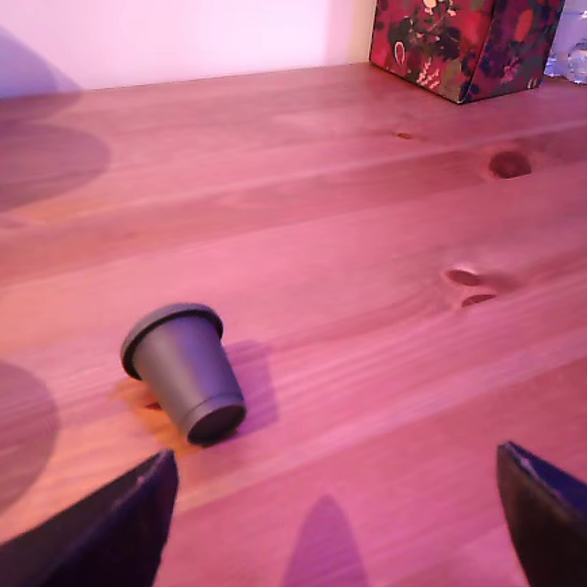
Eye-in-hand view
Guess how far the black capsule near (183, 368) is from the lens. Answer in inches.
approximately 7.7 in

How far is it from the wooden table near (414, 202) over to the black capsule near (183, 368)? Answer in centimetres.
approximately 20.4 cm

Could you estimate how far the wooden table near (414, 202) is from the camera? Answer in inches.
approximately 13.8 in

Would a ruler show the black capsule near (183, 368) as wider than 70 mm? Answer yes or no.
no

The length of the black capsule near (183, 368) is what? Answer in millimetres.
approximately 47 mm

